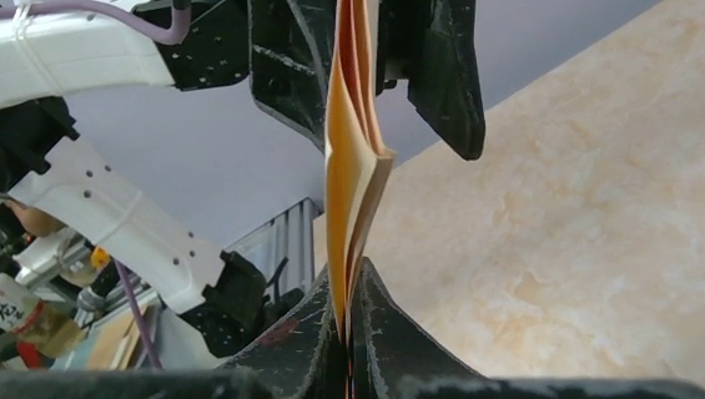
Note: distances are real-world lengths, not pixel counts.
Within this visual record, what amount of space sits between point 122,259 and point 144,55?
24.6cm

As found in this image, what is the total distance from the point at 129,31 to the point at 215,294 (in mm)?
286

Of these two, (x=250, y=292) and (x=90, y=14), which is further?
(x=250, y=292)

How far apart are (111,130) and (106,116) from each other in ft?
0.07

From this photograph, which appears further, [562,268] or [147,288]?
[147,288]

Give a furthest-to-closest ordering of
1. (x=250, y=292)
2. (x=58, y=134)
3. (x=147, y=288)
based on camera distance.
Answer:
(x=147, y=288)
(x=250, y=292)
(x=58, y=134)

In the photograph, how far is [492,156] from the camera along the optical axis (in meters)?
0.68

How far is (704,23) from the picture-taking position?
61.0 cm

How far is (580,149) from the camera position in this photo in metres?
0.59

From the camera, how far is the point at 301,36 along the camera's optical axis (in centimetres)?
21.1

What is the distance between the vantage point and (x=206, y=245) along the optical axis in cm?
55.7

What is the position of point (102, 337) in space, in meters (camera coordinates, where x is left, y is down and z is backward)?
(0.431, 0.238, -0.940)

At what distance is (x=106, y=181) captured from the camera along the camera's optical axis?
497mm

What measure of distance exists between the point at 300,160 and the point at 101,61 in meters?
0.50

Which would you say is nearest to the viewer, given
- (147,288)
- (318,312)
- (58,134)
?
(318,312)

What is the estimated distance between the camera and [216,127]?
2.657 feet

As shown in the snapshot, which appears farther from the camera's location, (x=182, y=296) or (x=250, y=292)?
(x=250, y=292)

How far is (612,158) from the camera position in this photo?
55.2 cm

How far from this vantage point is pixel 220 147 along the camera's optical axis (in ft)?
2.72

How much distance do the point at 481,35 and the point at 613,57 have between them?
0.601ft

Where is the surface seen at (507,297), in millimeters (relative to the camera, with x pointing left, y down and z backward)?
(-147, 93, -511)

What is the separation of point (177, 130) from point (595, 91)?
57.9cm

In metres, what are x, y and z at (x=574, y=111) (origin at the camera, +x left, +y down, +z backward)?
(-0.267, -0.106, -0.639)
